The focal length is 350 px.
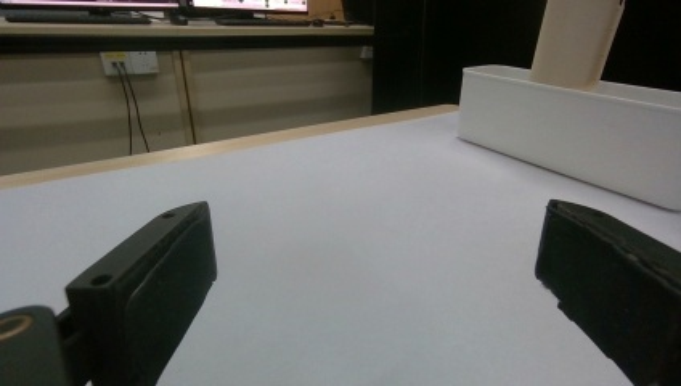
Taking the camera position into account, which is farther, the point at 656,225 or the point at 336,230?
the point at 656,225

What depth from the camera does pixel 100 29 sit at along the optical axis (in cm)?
109.7

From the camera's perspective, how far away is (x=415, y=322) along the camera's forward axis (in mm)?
208

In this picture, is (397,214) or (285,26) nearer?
(397,214)

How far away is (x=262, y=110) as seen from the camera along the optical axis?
1.605 meters

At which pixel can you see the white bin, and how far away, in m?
(579,137), 0.368 m

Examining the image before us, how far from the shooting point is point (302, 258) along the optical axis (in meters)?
0.255

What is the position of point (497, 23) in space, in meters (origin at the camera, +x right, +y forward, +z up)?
(0.494, 1.097, 0.539)

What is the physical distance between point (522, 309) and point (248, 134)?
1.543 metres

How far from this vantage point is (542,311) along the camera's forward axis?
21.8 centimetres

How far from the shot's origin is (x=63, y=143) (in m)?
1.196

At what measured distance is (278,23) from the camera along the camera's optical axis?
5.161ft

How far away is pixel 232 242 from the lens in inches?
10.54

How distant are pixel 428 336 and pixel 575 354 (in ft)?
0.267

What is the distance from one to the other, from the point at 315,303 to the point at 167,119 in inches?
54.33

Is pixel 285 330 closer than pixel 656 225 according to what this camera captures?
Yes

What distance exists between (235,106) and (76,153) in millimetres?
610

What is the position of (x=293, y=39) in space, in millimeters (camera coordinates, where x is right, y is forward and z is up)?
(-161, 1169, 518)
